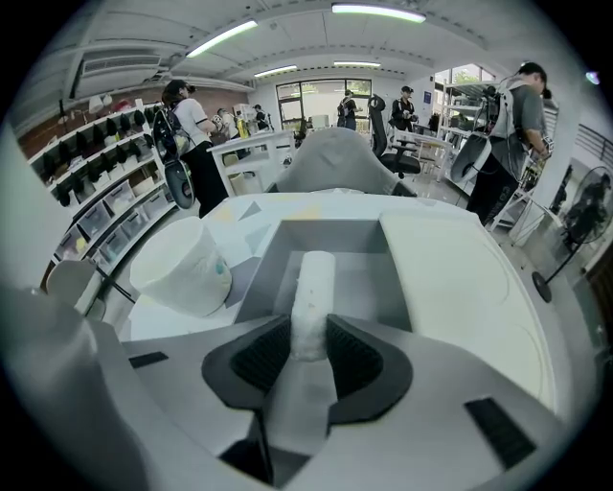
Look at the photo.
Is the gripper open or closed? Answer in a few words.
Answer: Partly open, around a white cylinder
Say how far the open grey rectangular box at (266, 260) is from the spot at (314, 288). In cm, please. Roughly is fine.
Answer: approximately 7cm
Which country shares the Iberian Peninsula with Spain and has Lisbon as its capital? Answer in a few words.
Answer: Portugal
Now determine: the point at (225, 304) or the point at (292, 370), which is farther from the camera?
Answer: the point at (225, 304)
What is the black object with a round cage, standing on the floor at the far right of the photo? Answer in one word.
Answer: Fan
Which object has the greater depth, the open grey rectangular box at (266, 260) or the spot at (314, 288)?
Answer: the open grey rectangular box
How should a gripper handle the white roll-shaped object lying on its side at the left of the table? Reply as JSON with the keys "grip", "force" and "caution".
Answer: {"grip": "close the jaws across its rounded sides", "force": "gentle", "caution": "it could roll when touched, so steady it before lifting"}
